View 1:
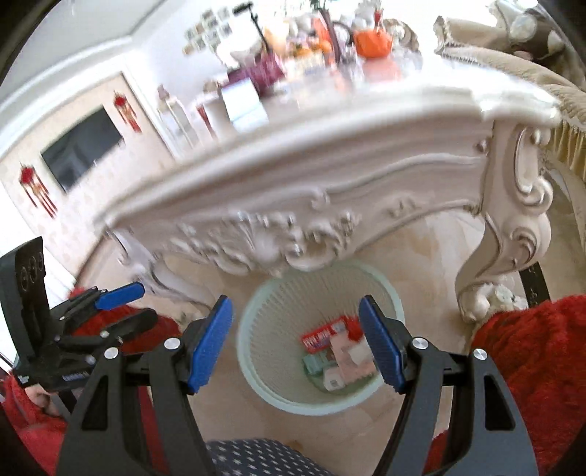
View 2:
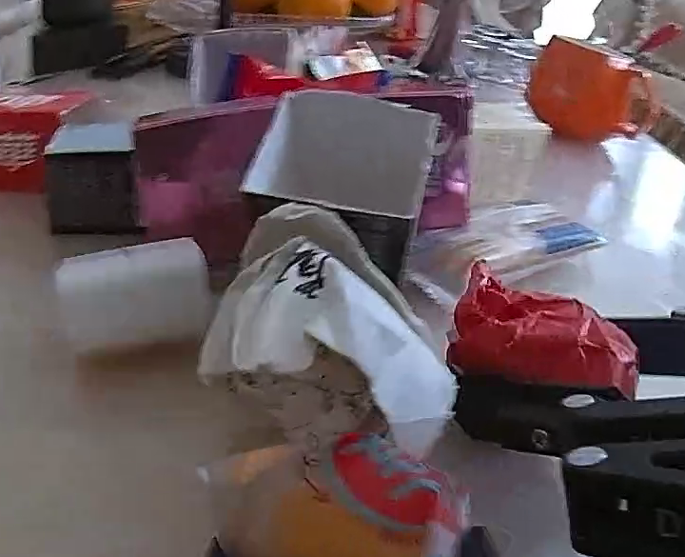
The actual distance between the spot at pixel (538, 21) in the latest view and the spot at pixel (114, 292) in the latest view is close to 156.2 centimetres.
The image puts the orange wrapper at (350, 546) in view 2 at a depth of 9.3 centimetres.
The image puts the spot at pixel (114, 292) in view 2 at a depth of 15.9 centimetres.
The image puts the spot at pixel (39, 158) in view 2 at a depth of 26.1 centimetres.
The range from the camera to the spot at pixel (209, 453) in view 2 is 14.6 centimetres.
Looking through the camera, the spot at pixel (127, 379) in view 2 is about 16.6 centimetres away.
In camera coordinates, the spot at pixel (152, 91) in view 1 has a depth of 241.7 centimetres.
